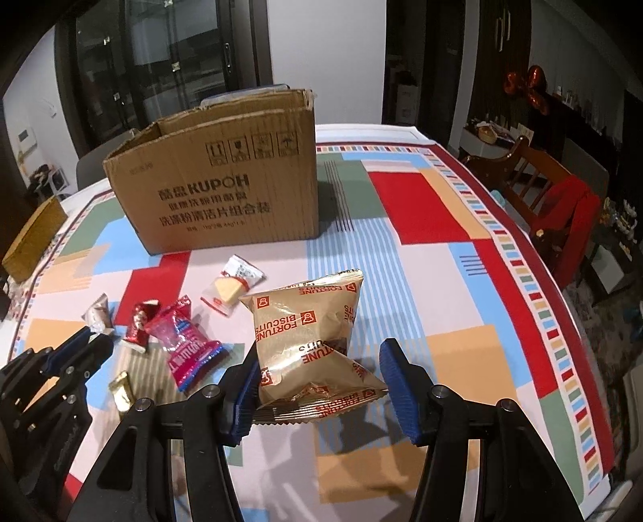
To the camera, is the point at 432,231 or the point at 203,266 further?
the point at 432,231

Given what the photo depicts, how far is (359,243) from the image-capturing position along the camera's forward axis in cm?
27.5

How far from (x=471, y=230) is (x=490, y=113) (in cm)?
244.1

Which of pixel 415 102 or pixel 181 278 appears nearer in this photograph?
pixel 181 278

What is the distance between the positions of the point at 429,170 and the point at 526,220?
16.05 inches

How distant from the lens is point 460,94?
1705 millimetres

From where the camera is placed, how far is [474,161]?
566mm

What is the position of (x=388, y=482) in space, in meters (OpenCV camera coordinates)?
(0.045, 0.147, 0.127)

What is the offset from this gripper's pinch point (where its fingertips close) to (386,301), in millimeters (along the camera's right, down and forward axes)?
(56, -13, 98)

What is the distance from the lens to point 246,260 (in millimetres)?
263

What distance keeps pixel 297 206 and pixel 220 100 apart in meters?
0.827

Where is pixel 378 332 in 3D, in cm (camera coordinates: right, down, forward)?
(4.6, 4.8, 20.7)

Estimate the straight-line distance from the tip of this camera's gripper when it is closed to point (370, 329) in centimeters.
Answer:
9.0

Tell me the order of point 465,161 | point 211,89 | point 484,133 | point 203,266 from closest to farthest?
point 203,266, point 465,161, point 211,89, point 484,133

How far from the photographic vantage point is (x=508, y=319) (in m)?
0.206

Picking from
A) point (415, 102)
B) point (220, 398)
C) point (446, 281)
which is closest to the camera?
point (220, 398)

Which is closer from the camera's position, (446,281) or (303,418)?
(303,418)

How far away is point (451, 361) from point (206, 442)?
197 millimetres

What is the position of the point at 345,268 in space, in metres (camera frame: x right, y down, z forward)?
(0.021, -0.008, 0.253)

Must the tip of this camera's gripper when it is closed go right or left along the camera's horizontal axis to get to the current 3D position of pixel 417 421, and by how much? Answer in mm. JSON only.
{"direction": "right", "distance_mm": 28}

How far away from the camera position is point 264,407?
0.090 metres

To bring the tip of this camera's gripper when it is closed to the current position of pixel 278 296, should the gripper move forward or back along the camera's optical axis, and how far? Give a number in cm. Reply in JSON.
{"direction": "back", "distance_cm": 2.0}

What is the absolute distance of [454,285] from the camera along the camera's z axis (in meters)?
0.235

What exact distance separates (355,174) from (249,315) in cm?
28.8

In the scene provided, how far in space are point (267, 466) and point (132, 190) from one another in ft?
0.942

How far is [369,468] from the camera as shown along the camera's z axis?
0.136 metres

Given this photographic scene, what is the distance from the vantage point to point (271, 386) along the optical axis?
86 mm
